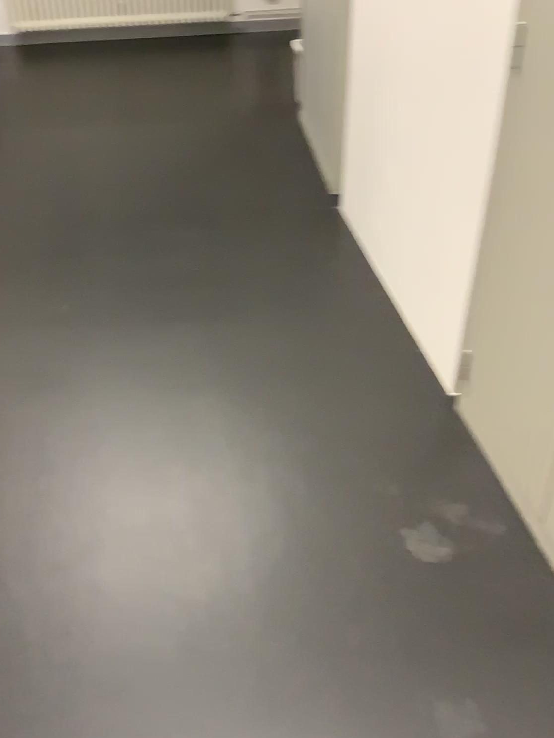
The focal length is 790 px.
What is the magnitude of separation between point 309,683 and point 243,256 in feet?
5.75

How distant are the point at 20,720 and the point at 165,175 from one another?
262cm

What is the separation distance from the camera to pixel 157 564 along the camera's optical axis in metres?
1.75

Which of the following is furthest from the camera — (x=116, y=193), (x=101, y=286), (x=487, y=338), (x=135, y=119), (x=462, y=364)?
(x=135, y=119)

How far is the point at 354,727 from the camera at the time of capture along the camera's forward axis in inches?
56.9

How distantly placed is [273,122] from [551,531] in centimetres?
294

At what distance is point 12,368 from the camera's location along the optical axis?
7.74 ft

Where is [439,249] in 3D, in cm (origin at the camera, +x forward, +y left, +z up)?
(233, -47, 35)

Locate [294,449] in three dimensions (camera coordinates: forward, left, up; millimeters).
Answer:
(2054, -46, -208)

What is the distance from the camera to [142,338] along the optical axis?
2.49 metres

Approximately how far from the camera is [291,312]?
103 inches

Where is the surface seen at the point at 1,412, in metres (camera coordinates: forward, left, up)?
(2.19, 0.76, -0.12)

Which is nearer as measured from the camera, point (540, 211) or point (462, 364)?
point (540, 211)

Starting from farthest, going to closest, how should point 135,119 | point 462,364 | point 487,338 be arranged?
point 135,119, point 462,364, point 487,338

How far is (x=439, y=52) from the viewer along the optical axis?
219cm

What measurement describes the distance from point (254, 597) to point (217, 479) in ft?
1.22

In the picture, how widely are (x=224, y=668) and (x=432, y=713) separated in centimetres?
39

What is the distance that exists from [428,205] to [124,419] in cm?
110

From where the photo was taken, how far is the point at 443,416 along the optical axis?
2186 mm

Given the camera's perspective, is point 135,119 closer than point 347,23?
No

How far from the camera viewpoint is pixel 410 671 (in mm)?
1537

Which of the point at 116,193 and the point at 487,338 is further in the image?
the point at 116,193

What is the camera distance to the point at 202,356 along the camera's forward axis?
240 centimetres
